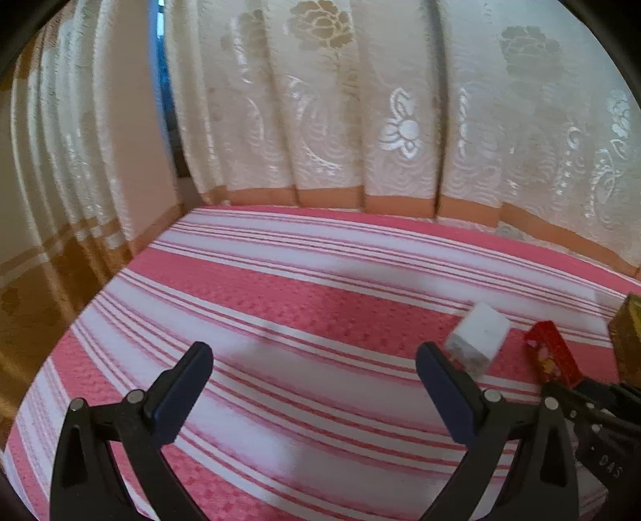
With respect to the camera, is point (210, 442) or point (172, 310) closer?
point (210, 442)

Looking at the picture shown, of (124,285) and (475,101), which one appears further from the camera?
(124,285)

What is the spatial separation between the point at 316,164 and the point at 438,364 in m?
0.279

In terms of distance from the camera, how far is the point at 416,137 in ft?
0.734

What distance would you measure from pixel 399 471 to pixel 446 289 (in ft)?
0.516

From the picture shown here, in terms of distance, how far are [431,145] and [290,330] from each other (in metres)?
0.242

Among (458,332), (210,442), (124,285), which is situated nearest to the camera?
(210,442)

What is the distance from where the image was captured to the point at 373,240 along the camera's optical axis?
0.865 feet

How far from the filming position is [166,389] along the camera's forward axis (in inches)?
2.64

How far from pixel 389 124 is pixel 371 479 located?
309 mm

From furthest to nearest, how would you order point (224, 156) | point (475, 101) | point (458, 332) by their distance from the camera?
point (224, 156) → point (475, 101) → point (458, 332)

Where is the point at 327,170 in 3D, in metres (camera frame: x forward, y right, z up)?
(0.296, 0.018, 0.133)

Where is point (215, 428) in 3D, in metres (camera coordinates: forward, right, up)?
(0.122, -0.061, -0.097)

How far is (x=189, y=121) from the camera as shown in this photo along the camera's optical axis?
291mm

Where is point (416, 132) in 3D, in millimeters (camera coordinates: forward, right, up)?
(219, 112, 155)

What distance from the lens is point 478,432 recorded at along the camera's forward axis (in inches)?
2.00

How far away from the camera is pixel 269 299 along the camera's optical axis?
20.8 cm

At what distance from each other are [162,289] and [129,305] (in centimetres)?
4.6

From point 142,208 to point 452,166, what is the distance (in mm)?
419

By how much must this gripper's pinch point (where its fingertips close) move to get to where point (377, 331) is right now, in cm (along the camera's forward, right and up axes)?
(4.3, 4.8, -0.7)

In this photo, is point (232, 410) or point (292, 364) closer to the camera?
point (232, 410)

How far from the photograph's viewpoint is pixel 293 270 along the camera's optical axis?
0.236 metres

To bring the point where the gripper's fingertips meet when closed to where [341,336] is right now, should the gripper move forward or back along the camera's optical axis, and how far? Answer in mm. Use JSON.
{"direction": "forward", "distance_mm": 42}

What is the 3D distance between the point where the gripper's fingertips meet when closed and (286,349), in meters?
0.046

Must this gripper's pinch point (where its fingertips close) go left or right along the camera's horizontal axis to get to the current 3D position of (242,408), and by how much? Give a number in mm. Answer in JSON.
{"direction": "left", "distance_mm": 44}

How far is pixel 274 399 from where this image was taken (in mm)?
139

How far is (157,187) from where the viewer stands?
12.36 inches
